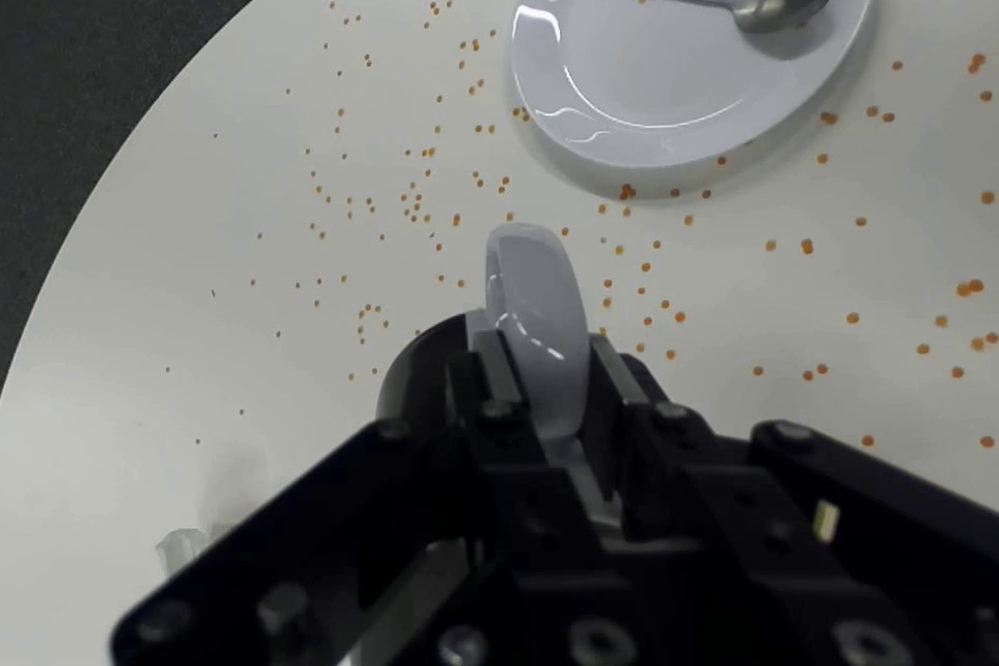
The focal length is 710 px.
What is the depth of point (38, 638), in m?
0.649
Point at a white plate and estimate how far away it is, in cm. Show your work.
Pixel: (654, 90)
Edges: (510, 55), (844, 55)
Apparent size = 844 - 510 = 334 px
Physical size ≈ 17.7 cm
Distance = focal length · physical size / apparent size = 710 · 17.7 / 334 = 37.6 cm
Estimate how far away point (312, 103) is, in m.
0.549
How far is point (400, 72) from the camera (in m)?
0.504
